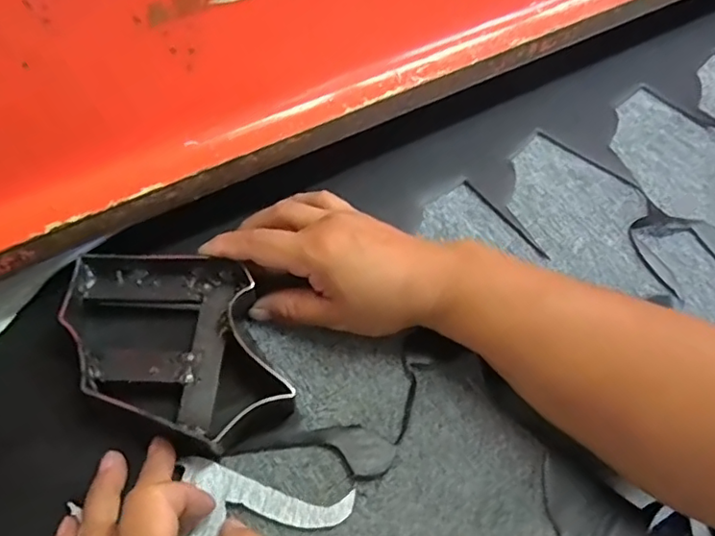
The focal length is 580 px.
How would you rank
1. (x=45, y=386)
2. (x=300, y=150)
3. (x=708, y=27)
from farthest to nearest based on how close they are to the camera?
(x=708, y=27), (x=300, y=150), (x=45, y=386)

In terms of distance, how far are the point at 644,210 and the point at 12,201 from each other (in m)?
0.42

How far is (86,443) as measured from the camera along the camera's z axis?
319mm

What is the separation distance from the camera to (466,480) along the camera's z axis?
0.33 m

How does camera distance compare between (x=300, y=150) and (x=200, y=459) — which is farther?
(x=300, y=150)

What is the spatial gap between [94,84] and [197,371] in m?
0.16

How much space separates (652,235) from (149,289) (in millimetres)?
351

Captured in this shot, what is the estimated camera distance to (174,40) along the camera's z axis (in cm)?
30.1

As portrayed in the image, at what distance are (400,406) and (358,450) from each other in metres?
0.04

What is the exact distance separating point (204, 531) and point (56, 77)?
0.791 ft

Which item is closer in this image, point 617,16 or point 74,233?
point 74,233

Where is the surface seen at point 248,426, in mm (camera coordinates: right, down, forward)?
(-64, 92, 337)

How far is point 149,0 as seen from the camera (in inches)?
10.85

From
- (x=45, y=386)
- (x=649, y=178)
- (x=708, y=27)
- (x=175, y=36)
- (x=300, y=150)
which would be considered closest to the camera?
(x=175, y=36)

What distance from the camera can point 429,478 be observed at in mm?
328

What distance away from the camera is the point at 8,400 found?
32.9 cm

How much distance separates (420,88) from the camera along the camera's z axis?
1.310ft

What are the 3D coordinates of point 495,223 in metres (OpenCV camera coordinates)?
(0.100, -0.033, 0.420)

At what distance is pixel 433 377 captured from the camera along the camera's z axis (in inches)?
14.05

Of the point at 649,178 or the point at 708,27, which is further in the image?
the point at 708,27

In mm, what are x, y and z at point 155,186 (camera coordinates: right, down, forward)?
(-120, -48, 341)

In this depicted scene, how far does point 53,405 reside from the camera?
0.33 m

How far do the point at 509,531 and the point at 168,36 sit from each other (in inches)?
12.59
